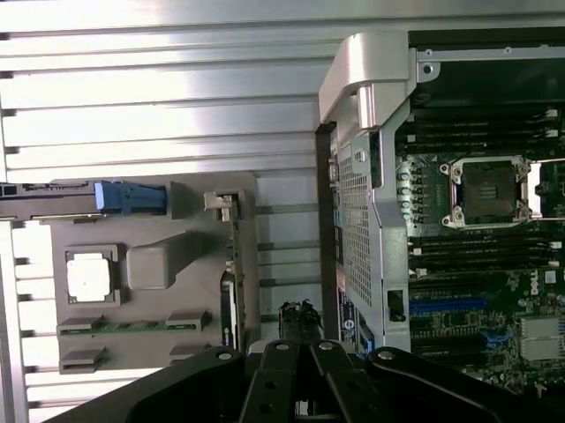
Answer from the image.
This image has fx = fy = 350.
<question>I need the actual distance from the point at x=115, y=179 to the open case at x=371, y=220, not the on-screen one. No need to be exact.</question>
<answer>roughly 28 cm</answer>
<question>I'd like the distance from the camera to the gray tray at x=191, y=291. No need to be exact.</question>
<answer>roughly 37 cm</answer>
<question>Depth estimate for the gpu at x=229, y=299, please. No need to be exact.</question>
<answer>roughly 30 cm</answer>
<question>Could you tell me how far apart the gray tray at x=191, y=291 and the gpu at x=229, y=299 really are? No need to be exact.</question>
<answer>roughly 9 cm</answer>
